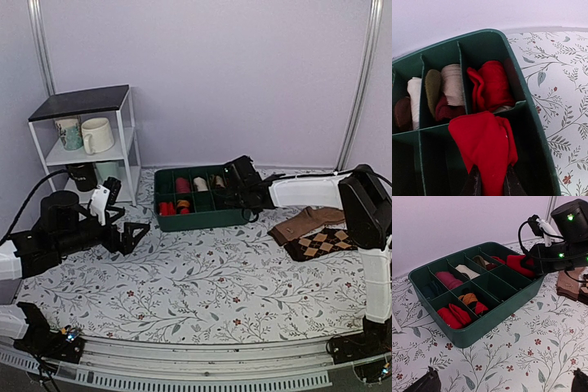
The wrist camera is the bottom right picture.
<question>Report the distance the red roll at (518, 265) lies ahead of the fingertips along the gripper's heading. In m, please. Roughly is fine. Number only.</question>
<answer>0.34</answer>
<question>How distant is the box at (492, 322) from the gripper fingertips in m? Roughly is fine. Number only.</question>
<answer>0.23</answer>
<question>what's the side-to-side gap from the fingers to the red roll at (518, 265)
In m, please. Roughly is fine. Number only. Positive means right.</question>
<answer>0.03</answer>
